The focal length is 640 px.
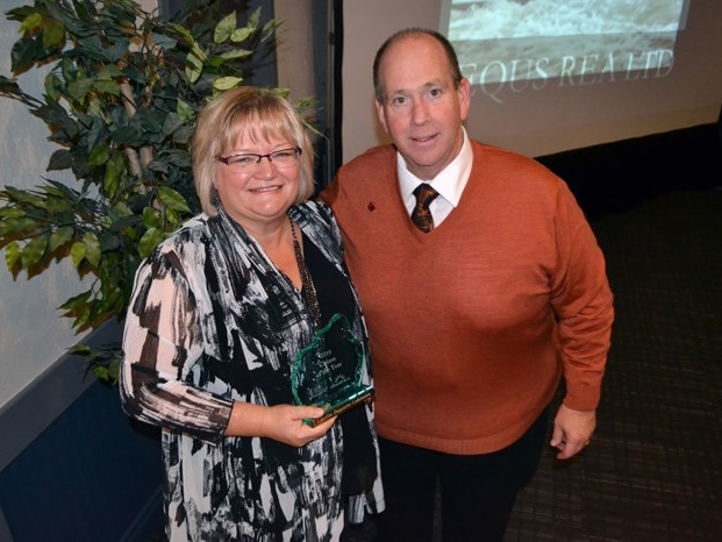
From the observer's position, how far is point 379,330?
1495 mm

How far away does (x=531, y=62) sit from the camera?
4.15m

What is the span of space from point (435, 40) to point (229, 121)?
487mm

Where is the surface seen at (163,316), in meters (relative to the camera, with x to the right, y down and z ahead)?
(-0.38, 0.09, 1.22)

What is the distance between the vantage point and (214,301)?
50.3 inches

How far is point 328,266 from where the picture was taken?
1449 millimetres

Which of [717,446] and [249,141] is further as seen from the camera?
[717,446]

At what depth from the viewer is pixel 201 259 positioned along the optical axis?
1278mm

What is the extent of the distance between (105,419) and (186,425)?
90 cm

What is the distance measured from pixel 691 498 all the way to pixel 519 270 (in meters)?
1.74

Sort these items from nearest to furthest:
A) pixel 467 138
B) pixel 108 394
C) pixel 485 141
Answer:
pixel 467 138, pixel 108 394, pixel 485 141

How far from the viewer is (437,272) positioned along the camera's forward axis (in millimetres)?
1391

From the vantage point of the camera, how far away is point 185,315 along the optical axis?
123 centimetres

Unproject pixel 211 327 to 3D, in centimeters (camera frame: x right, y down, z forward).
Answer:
(-30, 11, 127)

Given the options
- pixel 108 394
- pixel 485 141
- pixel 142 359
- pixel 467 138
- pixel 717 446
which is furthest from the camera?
pixel 485 141

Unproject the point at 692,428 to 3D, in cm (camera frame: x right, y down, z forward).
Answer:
(152, 72, 289)

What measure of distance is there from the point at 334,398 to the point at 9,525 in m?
0.98

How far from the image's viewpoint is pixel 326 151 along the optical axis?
3345 millimetres

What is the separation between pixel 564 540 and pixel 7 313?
197cm

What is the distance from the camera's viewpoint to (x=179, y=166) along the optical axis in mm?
1501

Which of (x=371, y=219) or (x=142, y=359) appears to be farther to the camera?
(x=371, y=219)

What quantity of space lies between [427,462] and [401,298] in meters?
0.49

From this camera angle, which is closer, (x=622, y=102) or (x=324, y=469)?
(x=324, y=469)
